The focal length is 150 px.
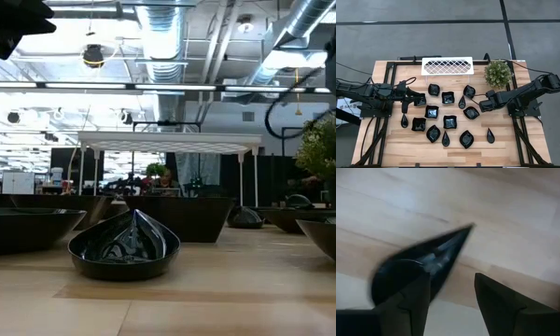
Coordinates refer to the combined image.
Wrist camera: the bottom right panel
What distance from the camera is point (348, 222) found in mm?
112

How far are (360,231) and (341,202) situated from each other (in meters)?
0.03

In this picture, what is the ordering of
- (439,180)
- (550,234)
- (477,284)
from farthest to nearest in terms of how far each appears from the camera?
(550,234), (439,180), (477,284)

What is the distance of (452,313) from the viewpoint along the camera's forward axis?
0.13 metres

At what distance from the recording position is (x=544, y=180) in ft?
0.47

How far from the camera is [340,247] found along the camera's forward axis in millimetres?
112

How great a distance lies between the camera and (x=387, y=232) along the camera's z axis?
4.68 inches

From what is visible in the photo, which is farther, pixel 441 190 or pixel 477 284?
pixel 441 190

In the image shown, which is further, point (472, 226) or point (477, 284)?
point (472, 226)

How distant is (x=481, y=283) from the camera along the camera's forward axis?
0.305ft

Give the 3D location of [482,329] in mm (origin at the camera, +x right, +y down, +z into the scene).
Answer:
(31, 70, 139)

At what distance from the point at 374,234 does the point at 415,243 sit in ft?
0.11

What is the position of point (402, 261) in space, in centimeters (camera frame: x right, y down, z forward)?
(-3.6, 0.8, 12.0)

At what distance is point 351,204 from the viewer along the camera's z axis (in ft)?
0.37

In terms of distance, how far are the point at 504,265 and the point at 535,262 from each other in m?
0.03

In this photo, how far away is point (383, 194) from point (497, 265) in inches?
4.47

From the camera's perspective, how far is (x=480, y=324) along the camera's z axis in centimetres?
13.9
